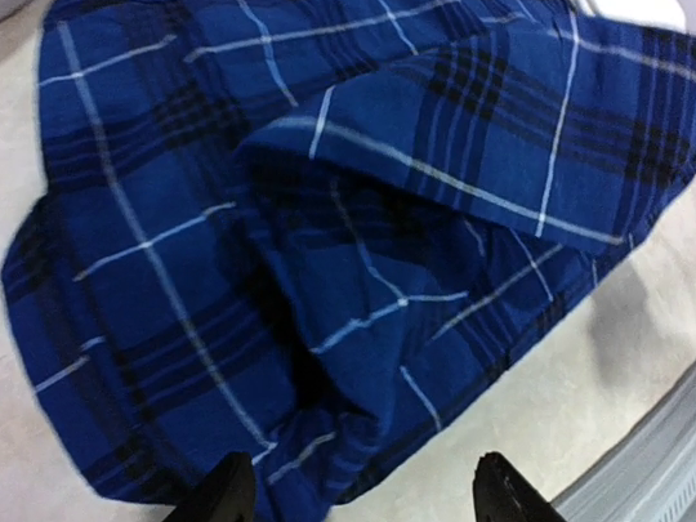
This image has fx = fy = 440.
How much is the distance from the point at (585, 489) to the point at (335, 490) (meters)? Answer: 0.220 meters
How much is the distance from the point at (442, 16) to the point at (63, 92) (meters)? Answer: 0.307 meters
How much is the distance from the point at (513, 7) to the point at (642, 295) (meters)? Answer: 0.350 meters
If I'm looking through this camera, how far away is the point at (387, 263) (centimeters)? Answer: 23.0 centimeters
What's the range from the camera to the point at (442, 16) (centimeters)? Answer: 33.9 centimeters
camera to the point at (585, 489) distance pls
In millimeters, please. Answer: 275 millimeters
